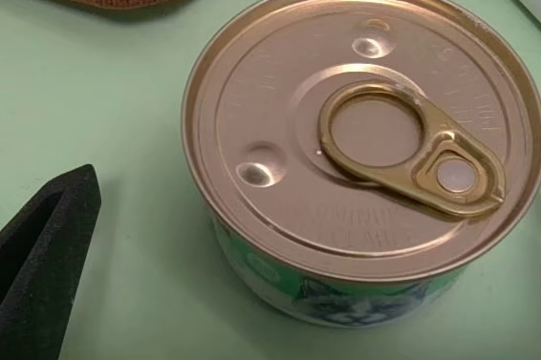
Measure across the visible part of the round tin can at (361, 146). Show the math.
Actual span ≈ 6.6 cm
Endpoints: (210, 206), (532, 80)
Span in pixels = √((532 − 210)² + (206 − 80)²) = 346 px
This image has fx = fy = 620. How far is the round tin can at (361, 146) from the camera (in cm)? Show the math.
Depth = focal length × actual span ÷ span in pixels = 620 × 6.6 ÷ 346 = 11.8 cm
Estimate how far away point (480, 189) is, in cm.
10.9
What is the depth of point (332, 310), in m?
0.119
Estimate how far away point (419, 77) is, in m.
0.119
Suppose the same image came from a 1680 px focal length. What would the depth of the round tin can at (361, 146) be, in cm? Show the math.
Depth = focal length × actual span ÷ span in pixels = 1680 × 6.6 ÷ 346 = 32.0 cm
